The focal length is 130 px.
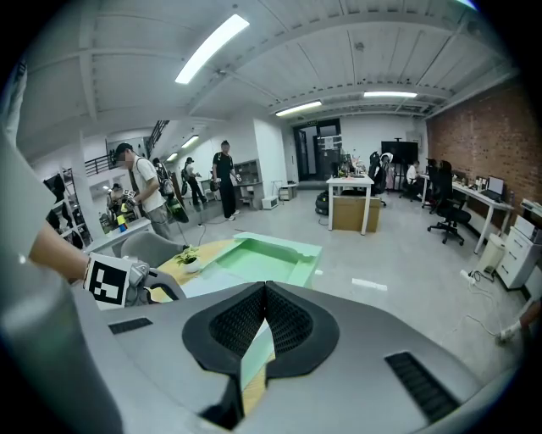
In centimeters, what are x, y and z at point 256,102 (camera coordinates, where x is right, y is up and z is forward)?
(-33.7, 289.7, 255.3)

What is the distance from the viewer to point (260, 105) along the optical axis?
2754 mm

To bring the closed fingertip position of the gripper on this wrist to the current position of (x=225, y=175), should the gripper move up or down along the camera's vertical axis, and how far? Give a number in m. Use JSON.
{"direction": "up", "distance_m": 0.960}

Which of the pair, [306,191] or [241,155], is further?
[306,191]

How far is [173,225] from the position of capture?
8.276 feet

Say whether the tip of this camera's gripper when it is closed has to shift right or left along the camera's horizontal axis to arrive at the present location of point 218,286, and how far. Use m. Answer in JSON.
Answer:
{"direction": "left", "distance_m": 0.141}

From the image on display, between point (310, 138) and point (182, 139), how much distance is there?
184.92 inches

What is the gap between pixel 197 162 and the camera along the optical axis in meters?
4.266

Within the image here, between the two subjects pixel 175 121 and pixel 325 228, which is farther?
pixel 175 121

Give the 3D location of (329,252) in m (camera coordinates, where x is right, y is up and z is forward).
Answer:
(0.725, -0.411, 1.437)

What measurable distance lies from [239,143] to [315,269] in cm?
361.2

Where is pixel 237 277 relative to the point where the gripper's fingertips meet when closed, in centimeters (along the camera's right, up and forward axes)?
(-9.0, -12.6, 25.4)

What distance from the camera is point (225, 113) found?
2.810 metres

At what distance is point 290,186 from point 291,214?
1320 mm

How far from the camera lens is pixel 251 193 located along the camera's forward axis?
10.439 ft

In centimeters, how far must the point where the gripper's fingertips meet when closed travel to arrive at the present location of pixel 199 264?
37.0

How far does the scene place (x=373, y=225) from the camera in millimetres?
1575

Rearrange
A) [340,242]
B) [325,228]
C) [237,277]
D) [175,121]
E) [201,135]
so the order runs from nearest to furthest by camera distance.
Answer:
[237,277], [340,242], [325,228], [175,121], [201,135]

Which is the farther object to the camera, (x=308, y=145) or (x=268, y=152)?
(x=308, y=145)

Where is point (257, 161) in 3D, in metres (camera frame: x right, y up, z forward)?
(-0.316, 1.411, 3.034)

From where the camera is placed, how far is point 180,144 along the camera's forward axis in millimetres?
4000

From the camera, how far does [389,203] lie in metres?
2.484

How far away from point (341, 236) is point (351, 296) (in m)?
0.981

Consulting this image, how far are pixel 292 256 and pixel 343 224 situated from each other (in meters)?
1.754

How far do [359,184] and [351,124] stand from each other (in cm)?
358.3

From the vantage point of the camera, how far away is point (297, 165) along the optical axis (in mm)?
4893

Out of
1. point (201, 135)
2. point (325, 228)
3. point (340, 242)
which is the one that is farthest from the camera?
point (201, 135)
